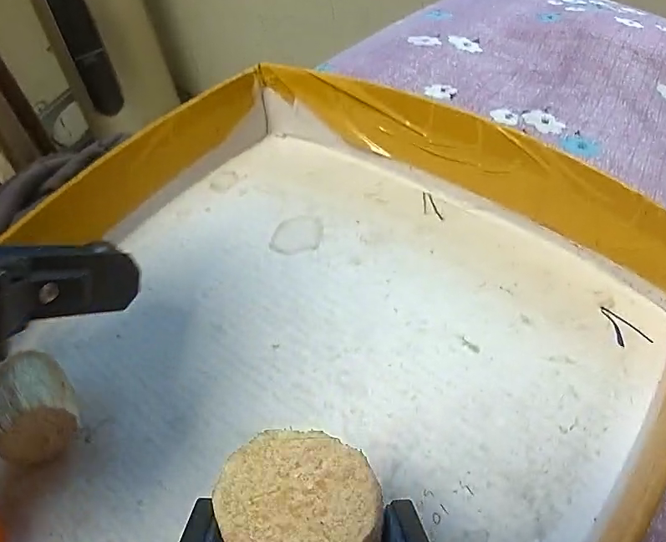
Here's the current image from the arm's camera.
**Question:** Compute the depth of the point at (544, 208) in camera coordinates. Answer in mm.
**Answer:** 194 millimetres

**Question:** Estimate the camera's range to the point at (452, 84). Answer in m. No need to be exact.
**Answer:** 0.32 metres

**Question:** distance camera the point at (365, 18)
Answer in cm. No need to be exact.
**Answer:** 134 centimetres

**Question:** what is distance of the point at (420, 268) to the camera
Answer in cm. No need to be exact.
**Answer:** 20 centimetres

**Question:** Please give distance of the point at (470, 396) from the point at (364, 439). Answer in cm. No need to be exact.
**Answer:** 4 centimetres

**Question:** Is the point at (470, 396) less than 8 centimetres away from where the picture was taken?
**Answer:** no

